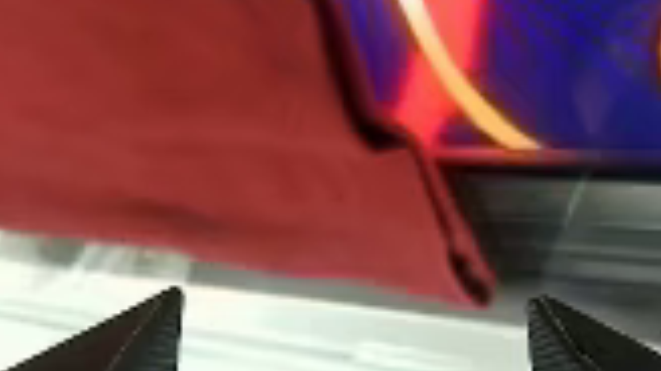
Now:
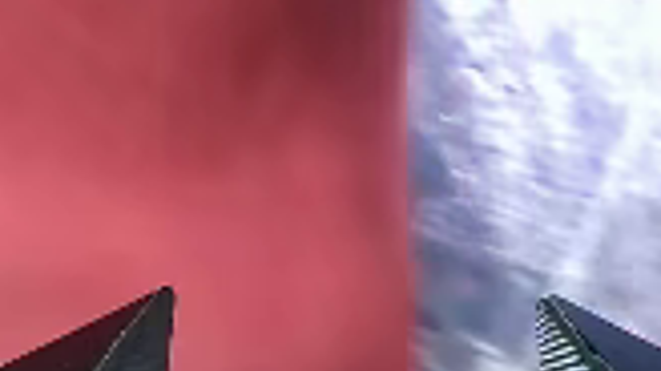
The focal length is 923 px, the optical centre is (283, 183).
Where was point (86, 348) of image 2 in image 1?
on the gripper
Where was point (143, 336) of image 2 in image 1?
on the gripper
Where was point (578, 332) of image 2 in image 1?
on the gripper
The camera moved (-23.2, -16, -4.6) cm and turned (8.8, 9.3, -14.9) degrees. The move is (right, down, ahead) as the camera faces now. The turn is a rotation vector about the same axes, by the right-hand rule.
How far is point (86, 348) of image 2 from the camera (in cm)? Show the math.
Match in image 1: it moves with the camera, so can't triangulate
Estimated depth ≈ 13.5 cm
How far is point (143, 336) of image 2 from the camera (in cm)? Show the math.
Match in image 1: it moves with the camera, so can't triangulate
Estimated depth ≈ 14.7 cm
